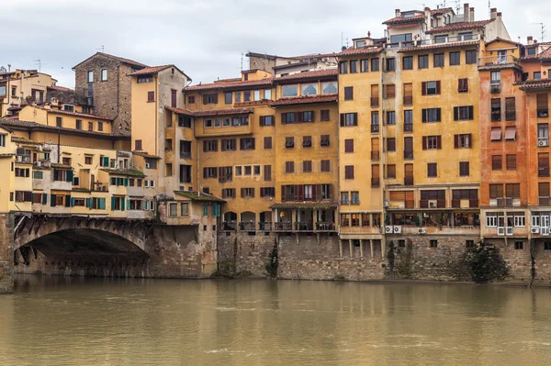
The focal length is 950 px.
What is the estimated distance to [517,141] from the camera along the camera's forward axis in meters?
69.9

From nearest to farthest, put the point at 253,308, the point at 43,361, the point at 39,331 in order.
1. the point at 43,361
2. the point at 39,331
3. the point at 253,308

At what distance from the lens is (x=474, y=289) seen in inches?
2643

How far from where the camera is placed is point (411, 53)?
73688 mm

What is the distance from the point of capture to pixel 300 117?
7881cm

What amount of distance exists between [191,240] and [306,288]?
13.4 m

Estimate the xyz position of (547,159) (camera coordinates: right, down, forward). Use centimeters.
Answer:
(1947, -171, 6819)

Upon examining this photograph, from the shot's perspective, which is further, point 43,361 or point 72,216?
point 72,216

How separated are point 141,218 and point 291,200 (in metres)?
12.4

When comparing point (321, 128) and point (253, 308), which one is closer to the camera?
point (253, 308)

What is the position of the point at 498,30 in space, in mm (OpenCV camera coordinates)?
(18639, -12759, 79812)

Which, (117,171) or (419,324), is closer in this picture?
(419,324)

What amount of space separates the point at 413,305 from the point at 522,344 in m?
14.6

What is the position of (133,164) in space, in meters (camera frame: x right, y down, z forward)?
(-11.74, -1.52, 78.88)

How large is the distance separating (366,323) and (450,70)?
27470 millimetres

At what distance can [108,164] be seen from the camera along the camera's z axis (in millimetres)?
76688

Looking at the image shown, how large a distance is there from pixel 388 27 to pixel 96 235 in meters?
29.1

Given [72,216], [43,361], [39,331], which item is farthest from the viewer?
[72,216]

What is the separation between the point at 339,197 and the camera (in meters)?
75.7

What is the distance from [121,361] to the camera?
41.1 m

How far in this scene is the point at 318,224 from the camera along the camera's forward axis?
76688mm

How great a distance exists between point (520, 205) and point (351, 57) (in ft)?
57.2

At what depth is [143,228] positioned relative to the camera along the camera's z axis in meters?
79.9
